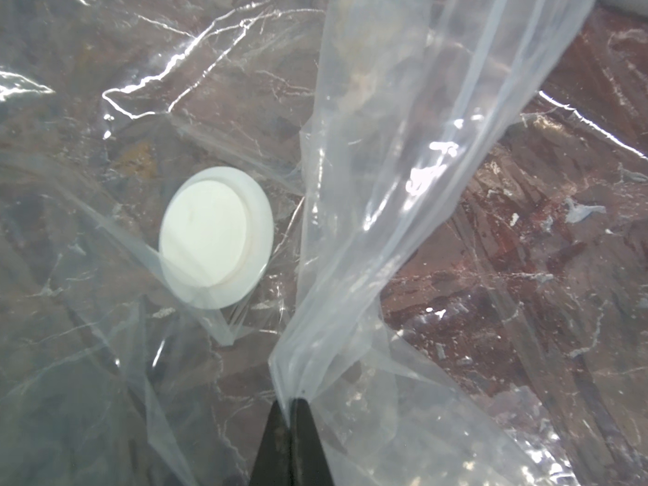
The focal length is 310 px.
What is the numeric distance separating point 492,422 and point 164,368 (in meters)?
0.15

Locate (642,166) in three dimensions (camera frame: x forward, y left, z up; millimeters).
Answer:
(205, -186, 43)

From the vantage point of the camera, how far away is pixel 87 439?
4.94 inches

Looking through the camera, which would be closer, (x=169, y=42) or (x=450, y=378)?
(x=450, y=378)

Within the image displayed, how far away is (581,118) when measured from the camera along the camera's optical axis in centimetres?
21.0

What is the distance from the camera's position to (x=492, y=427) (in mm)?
153

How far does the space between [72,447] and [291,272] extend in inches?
4.71

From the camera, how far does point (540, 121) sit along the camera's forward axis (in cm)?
20.6

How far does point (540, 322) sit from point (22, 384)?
0.25 metres

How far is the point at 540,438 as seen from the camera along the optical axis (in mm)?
155

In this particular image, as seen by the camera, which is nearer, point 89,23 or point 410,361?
point 410,361

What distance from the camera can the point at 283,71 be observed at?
192 millimetres

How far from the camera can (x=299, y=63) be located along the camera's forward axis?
7.67 inches

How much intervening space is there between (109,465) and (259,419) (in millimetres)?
65

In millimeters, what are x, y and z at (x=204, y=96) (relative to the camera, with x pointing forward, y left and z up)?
(179, 73, 83)

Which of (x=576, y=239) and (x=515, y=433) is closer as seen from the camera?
(x=515, y=433)

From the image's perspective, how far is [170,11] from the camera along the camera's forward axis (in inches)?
7.59

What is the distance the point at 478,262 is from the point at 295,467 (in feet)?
0.46

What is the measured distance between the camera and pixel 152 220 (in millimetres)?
155

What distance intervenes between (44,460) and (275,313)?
11.4cm

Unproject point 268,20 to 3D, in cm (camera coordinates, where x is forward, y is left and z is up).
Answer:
(20.1, 3.8, 14.0)

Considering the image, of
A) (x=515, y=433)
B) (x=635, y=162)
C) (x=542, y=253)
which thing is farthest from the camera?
(x=635, y=162)

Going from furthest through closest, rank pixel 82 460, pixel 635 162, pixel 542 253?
pixel 635 162, pixel 542 253, pixel 82 460
